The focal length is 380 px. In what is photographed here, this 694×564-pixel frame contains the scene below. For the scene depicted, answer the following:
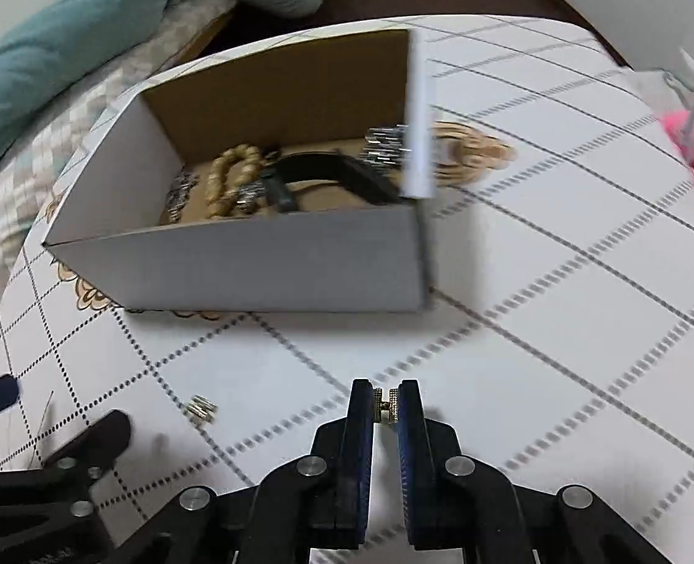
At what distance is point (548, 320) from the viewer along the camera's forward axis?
5.68 inches

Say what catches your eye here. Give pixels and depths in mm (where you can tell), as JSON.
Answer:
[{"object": "beaded bracelet", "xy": [230, 178]}, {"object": "tabletop", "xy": [572, 307], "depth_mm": 144}, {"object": "open cardboard box", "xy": [264, 264], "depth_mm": 136}, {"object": "black strap", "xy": [326, 169], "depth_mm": 194}]

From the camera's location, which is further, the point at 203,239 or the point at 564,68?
the point at 564,68

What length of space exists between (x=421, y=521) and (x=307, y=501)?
0.022 metres

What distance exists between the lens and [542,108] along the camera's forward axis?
0.209 m

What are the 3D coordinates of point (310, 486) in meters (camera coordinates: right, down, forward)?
(-0.008, 0.039, 0.066)

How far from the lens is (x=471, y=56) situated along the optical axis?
253 mm

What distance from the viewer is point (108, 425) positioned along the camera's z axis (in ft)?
0.399

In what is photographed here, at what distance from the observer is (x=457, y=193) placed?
0.187 m

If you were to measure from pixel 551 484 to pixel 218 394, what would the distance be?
0.480 feet

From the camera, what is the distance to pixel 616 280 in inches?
5.67

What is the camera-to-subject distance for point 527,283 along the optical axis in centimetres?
15.5

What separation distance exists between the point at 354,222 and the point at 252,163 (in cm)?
13.8

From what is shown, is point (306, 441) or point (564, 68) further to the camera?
point (564, 68)

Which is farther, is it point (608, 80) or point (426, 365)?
point (608, 80)

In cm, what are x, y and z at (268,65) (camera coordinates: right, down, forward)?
(-4.5, -11.8, 18.2)

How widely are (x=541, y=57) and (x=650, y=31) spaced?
2.869ft

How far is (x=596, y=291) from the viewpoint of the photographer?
14.5 centimetres
